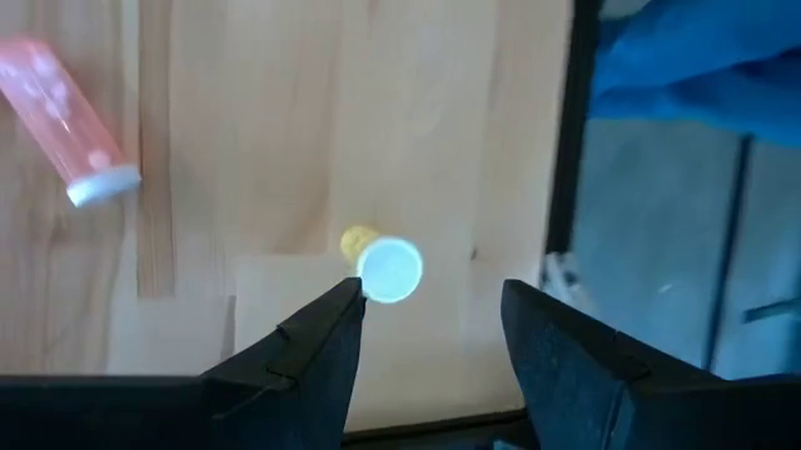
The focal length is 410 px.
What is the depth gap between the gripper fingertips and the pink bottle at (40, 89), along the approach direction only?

0.081 m

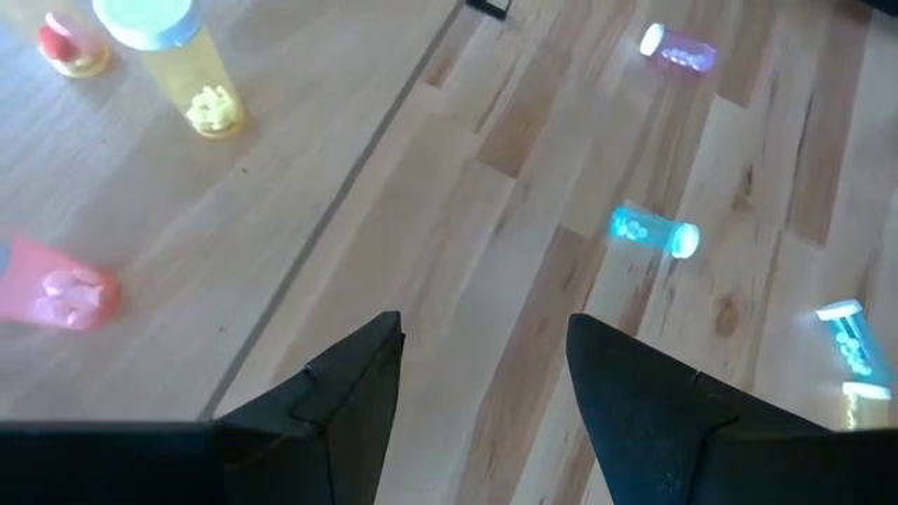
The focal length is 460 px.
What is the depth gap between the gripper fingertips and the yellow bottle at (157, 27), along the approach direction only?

0.046 m

